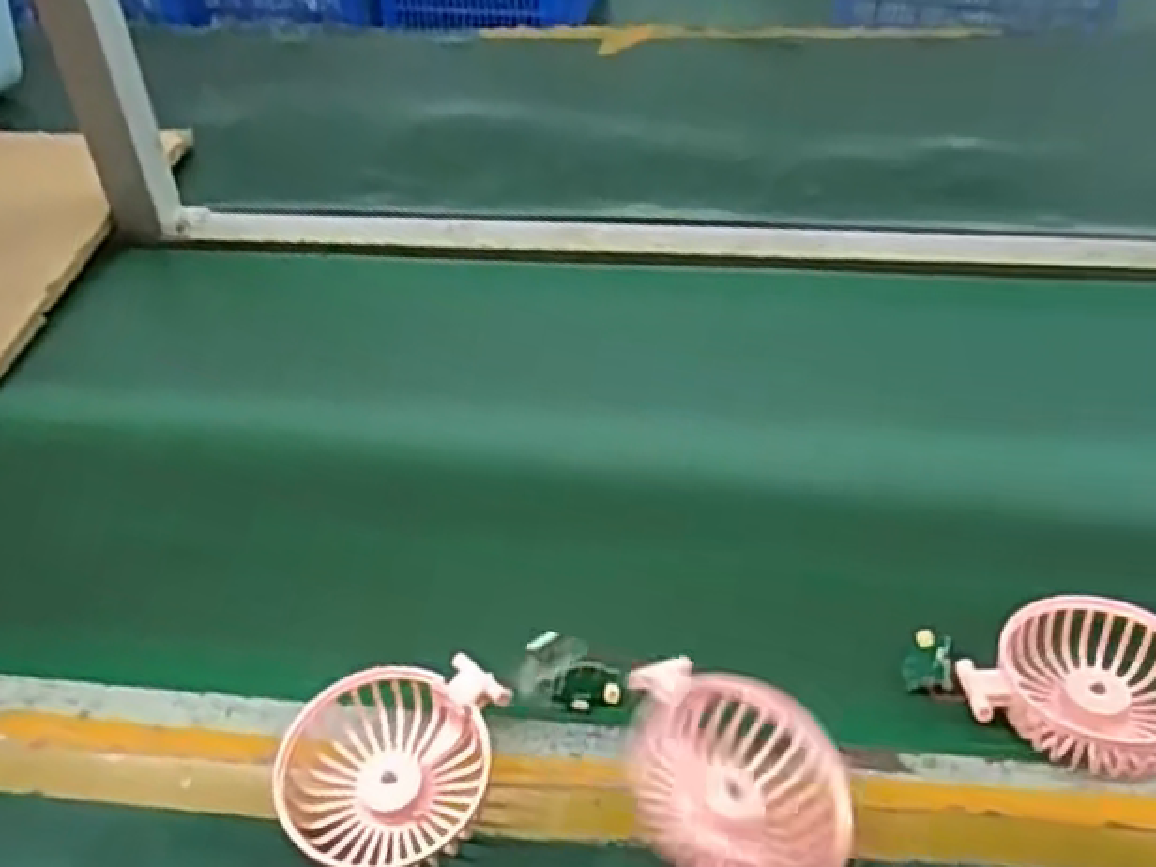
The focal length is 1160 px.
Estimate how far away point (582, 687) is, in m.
0.55
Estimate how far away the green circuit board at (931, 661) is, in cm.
56.0
